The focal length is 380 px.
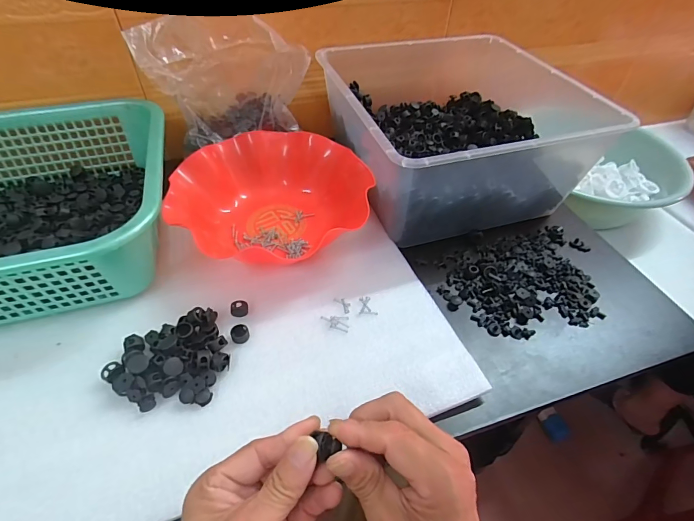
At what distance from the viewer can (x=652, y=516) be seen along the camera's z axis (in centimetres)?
82.9

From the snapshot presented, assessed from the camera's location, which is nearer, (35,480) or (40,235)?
(35,480)

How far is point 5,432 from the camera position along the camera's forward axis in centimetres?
30.7

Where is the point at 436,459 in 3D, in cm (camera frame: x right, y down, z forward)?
(5.1, 11.3, 21.8)

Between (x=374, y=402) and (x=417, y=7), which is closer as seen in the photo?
(x=374, y=402)

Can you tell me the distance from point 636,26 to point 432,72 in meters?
0.45

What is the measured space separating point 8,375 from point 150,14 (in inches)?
16.73

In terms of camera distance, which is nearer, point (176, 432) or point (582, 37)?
point (176, 432)

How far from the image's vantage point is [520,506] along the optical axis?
97.9cm

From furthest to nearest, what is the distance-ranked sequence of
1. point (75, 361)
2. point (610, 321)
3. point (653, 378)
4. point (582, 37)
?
point (653, 378)
point (582, 37)
point (610, 321)
point (75, 361)

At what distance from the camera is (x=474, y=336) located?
0.39 metres

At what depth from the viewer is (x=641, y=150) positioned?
2.247 feet

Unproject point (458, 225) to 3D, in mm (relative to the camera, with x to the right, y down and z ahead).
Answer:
(137, -43, 470)

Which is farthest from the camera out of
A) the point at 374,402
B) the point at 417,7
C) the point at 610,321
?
the point at 417,7

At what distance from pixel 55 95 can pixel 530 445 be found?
49.49 inches

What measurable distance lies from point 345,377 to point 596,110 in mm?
544

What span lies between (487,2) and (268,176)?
424 millimetres

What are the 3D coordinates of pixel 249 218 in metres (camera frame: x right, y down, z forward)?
(-0.124, -0.054, 0.489)

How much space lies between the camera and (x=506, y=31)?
618 mm

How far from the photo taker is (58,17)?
43.7 cm

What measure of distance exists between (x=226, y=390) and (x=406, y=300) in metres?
0.20

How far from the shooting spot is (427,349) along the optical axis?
0.37 metres

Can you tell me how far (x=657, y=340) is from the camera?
403 millimetres
